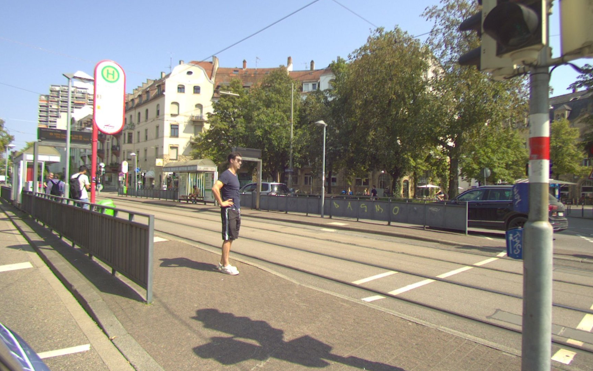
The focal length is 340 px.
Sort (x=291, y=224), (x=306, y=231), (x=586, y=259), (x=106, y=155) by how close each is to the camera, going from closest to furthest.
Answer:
(x=586, y=259) < (x=306, y=231) < (x=291, y=224) < (x=106, y=155)

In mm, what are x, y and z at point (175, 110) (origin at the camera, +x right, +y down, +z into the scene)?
(-19254, -11622, 53986)

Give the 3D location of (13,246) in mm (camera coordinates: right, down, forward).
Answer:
(-7429, 1552, 8949)

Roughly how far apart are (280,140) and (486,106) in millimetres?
17110

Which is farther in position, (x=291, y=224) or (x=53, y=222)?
(x=291, y=224)

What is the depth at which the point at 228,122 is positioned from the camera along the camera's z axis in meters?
39.6

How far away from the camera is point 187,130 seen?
178ft

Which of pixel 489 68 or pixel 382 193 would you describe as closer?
pixel 489 68

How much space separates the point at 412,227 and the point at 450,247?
8.22ft

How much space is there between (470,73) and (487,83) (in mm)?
216

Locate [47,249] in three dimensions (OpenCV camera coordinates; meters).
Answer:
(-5.87, 1.45, 8.05)

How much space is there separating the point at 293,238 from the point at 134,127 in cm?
6131

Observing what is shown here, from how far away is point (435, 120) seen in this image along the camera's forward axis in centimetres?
1760

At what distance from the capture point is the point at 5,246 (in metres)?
8.93

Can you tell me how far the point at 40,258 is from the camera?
23.3ft

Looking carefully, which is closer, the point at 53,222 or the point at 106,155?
the point at 53,222

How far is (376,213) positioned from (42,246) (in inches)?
410

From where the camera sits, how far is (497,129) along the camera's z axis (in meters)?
18.2

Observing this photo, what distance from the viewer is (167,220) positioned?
56.5 feet

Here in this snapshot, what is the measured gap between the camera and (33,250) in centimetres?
795

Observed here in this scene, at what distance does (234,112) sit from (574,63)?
40799 millimetres

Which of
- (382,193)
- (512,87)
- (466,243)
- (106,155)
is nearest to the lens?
(512,87)

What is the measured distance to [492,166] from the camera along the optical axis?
118ft
